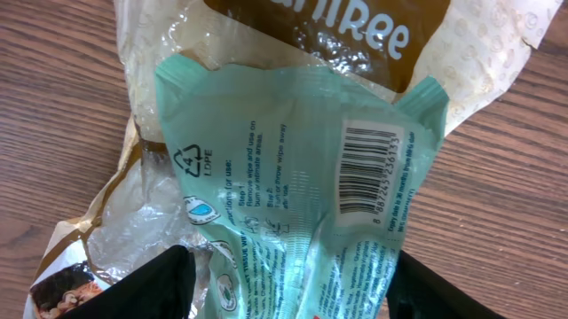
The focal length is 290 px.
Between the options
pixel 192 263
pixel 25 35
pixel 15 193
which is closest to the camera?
pixel 192 263

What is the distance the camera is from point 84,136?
0.14m

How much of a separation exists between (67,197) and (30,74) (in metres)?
0.06

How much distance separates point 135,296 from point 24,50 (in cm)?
12.6

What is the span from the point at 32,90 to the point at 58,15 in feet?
0.13

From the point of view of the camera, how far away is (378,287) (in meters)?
0.08

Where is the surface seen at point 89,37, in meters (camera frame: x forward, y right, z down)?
(0.119, -0.082, -0.051)

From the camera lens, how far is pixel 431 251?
151mm

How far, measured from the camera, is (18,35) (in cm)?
12.1

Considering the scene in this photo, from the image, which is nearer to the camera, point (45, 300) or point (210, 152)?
point (210, 152)

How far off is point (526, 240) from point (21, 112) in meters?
0.26

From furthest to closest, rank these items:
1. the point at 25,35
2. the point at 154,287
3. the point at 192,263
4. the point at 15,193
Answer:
the point at 15,193 > the point at 25,35 > the point at 192,263 > the point at 154,287

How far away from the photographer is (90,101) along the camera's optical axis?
0.13 metres

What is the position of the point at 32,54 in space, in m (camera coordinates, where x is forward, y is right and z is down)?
(0.124, -0.109, -0.046)

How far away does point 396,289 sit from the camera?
0.279 feet

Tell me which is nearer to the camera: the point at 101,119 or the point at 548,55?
the point at 548,55

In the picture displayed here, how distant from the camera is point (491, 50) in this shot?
105mm

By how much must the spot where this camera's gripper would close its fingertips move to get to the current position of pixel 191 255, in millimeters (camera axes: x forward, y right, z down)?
(3, -31, -1)

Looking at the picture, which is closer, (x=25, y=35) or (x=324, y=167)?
(x=324, y=167)

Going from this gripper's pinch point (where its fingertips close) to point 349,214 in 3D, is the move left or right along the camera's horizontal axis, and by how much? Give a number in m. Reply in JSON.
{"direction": "right", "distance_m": 0.019}

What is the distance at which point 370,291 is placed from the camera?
0.269 ft

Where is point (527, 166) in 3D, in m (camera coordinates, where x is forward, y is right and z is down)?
(0.128, 0.109, 0.003)

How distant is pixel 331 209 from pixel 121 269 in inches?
3.95

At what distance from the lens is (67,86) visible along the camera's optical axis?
128mm

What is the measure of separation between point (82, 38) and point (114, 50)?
0.01 m

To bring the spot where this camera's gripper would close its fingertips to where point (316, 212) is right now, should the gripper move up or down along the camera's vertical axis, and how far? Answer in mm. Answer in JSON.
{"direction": "up", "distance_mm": 19}

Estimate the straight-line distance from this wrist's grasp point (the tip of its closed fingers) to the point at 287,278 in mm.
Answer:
9
